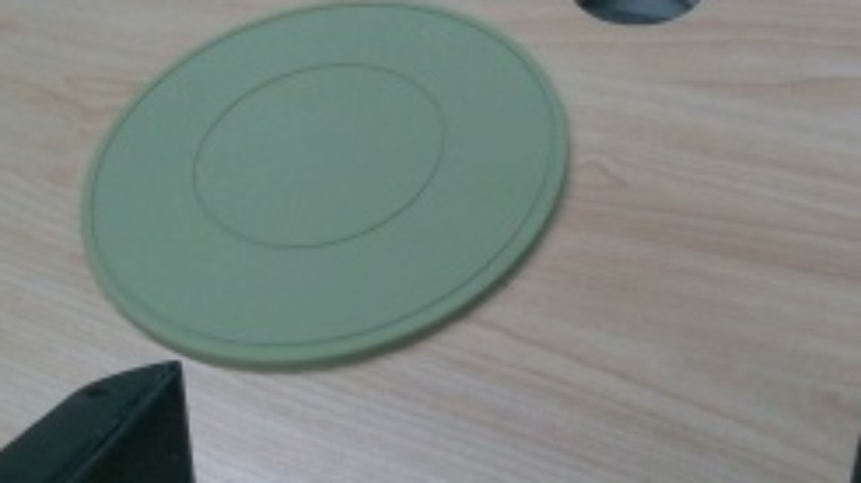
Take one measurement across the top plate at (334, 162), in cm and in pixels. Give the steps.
Actual size ≈ 15.7 cm
Opposite edges: (92, 262), (556, 107)
Size in the image = √((556 - 92)² + (262 - 107)²) = 489 px
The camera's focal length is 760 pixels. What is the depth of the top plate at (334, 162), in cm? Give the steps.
Distance = focal length × actual size / size in the image = 760 × 15.7 / 489 = 24.4 cm
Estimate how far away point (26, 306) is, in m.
0.23
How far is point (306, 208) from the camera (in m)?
0.24
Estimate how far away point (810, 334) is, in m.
0.20
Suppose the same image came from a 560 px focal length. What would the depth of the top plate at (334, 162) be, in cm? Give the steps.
Distance = focal length × actual size / size in the image = 560 × 15.7 / 489 = 18.0 cm
